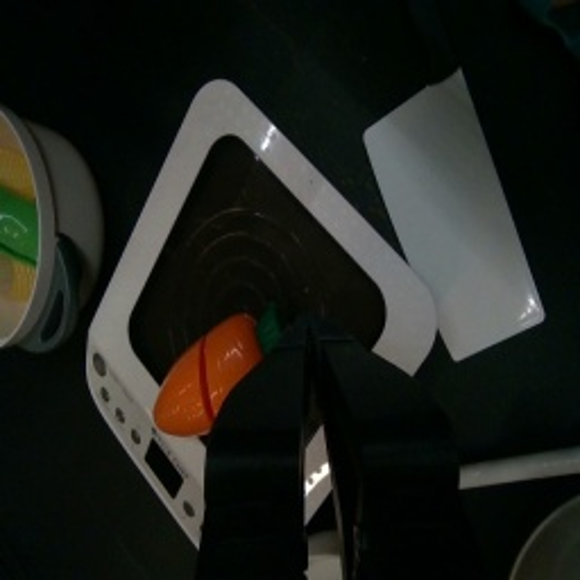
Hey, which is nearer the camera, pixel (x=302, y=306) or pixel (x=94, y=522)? Pixel (x=302, y=306)
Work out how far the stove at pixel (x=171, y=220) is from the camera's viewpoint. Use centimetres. ~20.0cm
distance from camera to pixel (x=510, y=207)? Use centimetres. ~17.3cm
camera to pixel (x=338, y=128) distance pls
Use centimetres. ~19.8cm
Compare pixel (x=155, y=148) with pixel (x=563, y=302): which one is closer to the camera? Pixel (x=563, y=302)
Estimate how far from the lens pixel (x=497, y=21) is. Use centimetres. ~17.1cm
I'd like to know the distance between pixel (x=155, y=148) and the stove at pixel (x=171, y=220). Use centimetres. ~6.3cm
